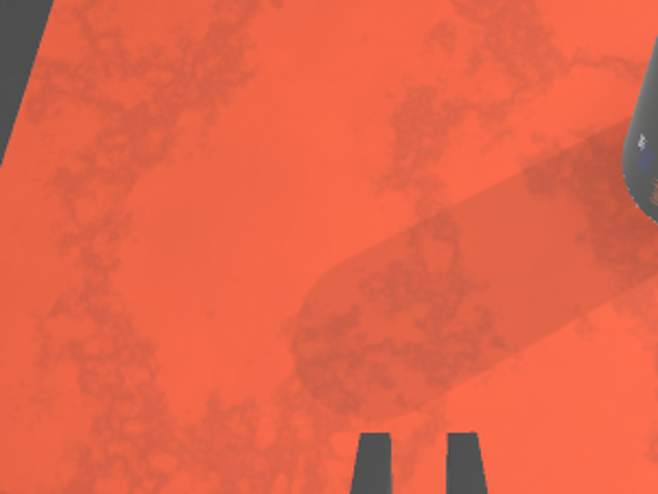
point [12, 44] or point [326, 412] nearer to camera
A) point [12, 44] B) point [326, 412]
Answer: B) point [326, 412]
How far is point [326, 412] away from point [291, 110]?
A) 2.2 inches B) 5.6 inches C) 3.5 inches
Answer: B) 5.6 inches
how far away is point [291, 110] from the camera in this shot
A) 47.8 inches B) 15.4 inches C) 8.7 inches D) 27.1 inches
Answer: B) 15.4 inches
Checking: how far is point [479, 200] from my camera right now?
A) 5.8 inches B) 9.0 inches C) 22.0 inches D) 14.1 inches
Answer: D) 14.1 inches
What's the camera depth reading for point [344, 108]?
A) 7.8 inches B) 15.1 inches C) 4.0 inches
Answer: B) 15.1 inches
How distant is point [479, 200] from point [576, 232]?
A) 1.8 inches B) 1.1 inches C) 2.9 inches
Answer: A) 1.8 inches
